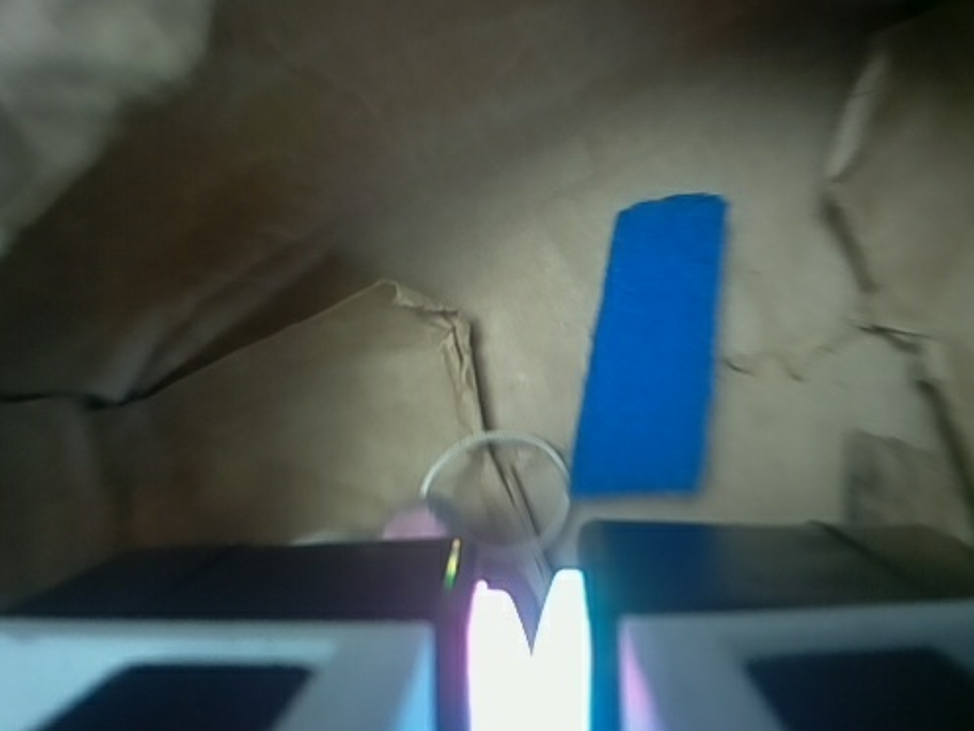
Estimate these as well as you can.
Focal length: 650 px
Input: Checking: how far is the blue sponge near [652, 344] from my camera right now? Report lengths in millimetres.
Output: The camera is 159 mm from the blue sponge near [652, 344].
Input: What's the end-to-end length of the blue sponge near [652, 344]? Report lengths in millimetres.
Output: Roughly 75 mm.
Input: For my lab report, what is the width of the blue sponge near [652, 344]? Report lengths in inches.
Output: 1.2 in or so.
